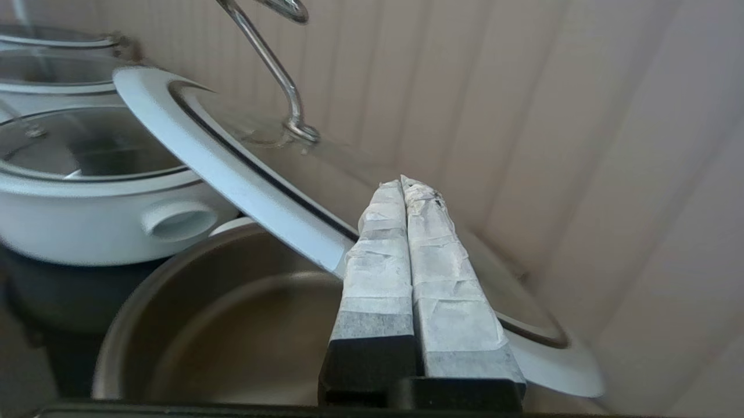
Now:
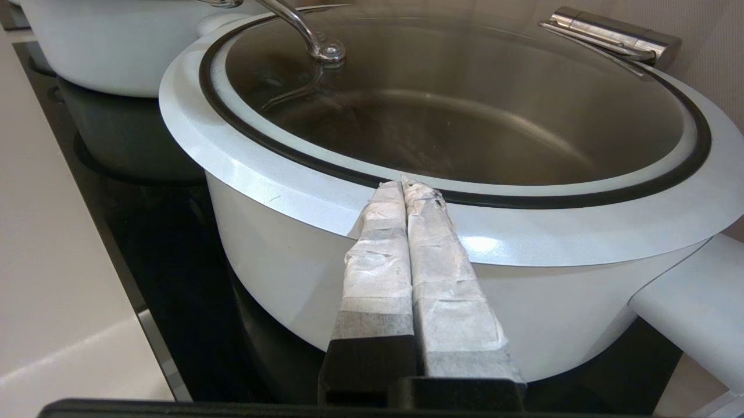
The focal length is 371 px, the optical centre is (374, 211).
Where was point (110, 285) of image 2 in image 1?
out of view
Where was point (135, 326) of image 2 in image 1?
out of view
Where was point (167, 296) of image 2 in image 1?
out of view
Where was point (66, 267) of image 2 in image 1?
out of view
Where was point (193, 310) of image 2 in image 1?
out of view
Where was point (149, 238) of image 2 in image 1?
out of view
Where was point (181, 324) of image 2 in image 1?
out of view
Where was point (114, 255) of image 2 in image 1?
out of view
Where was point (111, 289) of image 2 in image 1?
out of view
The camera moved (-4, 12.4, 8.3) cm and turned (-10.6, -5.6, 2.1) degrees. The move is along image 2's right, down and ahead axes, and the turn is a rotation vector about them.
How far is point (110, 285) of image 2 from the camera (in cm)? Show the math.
In image 1: out of view, so can't triangulate
Depth by eye ≈ 20.7 cm
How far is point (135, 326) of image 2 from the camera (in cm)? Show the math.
In image 1: out of view, so can't triangulate
Depth by eye ≈ 18.8 cm
